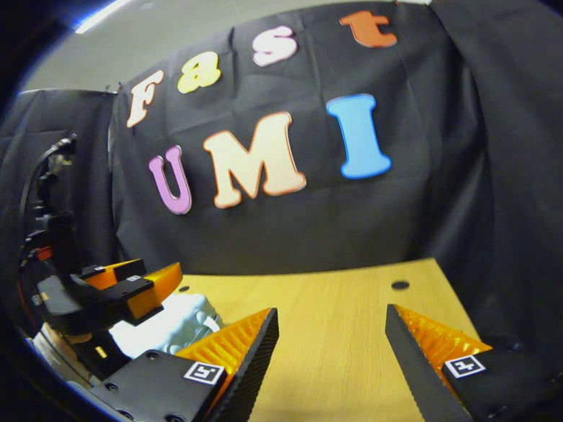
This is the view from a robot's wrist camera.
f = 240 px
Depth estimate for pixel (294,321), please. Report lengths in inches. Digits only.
22.2
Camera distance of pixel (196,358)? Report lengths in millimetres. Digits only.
84
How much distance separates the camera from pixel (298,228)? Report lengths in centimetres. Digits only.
85.4
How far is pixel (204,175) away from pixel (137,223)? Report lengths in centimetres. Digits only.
59.0
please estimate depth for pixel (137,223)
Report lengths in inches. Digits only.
44.9
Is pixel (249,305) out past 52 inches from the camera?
No.
